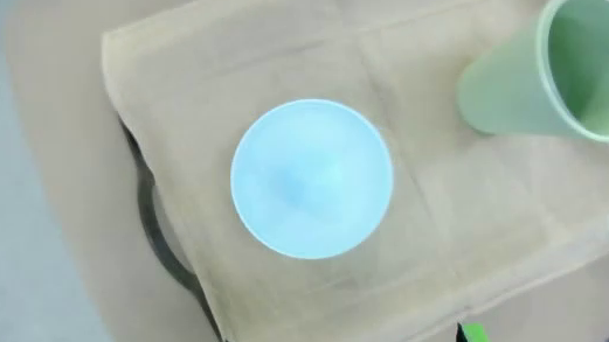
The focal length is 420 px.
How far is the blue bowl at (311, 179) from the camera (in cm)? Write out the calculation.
Physical size ≈ 12.2 cm
Edge pixels: (312, 99), (312, 258)
Size in pixels = 258 - 99 = 159 px
Distance = focal length · physical size / size in pixels = 420 · 12.2 / 159 = 32.2 cm
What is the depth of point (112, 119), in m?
0.319
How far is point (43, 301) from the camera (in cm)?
32.4
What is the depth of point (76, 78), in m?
0.310
